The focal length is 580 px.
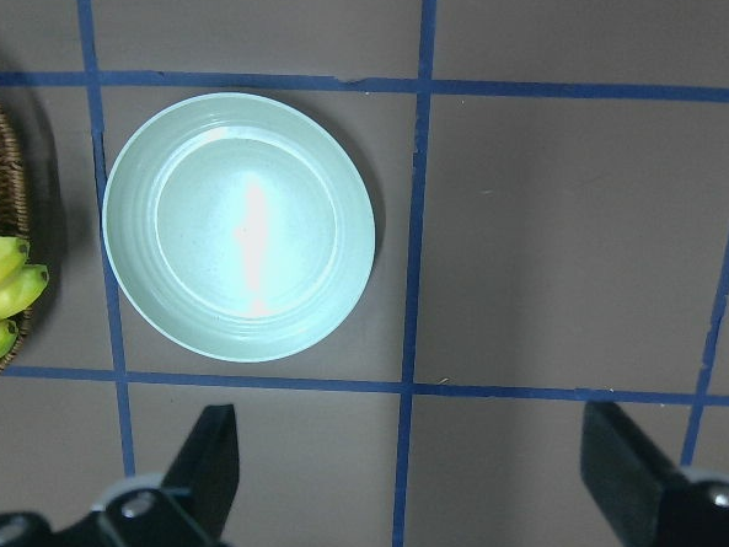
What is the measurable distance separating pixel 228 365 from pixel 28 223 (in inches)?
7.40

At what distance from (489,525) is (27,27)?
0.536m

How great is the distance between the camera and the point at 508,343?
1.498 feet

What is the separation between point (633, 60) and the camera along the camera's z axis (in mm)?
395

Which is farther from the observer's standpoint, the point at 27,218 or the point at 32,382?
the point at 32,382

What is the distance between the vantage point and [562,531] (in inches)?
19.87

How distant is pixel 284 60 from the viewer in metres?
0.404

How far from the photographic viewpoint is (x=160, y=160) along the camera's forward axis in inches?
16.26

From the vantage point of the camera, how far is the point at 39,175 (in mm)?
433

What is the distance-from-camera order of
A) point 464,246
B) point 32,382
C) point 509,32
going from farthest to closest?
point 32,382, point 464,246, point 509,32

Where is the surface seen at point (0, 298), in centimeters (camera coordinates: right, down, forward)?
(-24.3, 1.6, 38.4)

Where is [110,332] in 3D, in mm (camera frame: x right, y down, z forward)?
(-206, 48, 467)

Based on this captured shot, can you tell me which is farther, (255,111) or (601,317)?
(601,317)

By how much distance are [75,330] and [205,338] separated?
0.376 feet

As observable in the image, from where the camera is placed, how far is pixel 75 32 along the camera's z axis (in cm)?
40.4

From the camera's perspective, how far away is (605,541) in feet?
1.661

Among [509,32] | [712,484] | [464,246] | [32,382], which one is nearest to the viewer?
[712,484]

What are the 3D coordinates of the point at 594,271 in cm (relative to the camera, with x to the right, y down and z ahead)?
(17.5, -0.2, 43.7)

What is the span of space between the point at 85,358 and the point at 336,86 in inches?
11.77

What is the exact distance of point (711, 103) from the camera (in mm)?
401

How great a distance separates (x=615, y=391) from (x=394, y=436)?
0.184 meters

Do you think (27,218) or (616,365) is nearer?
(27,218)
